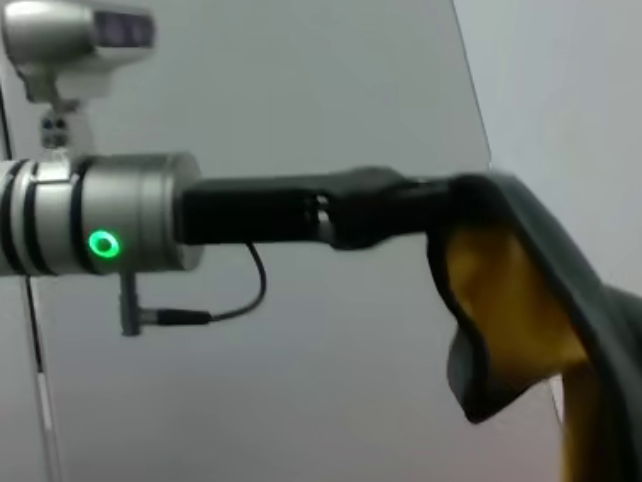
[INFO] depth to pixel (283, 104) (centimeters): 81.3
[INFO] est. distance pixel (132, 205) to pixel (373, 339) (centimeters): 34.8
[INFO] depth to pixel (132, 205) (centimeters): 47.4
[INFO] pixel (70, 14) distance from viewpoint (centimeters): 47.6
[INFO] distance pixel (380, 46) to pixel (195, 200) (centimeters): 42.9
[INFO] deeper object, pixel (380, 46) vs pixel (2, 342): pixel (380, 46)
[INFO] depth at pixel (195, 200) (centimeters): 47.8
